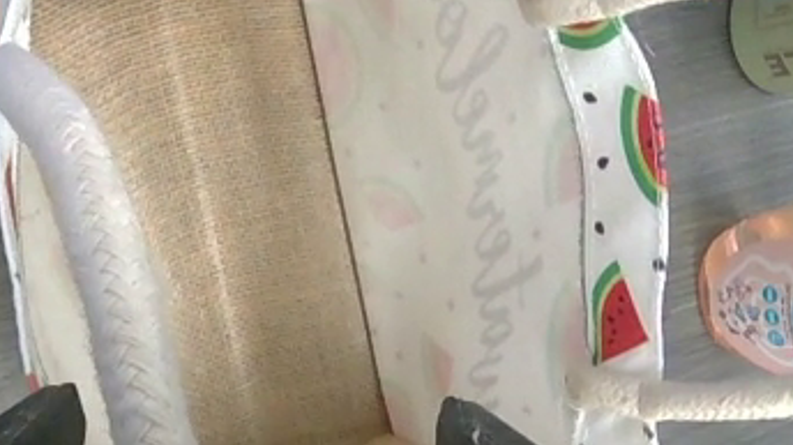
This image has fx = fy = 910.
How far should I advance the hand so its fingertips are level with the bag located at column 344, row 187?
185 millimetres
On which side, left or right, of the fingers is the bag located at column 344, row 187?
Right
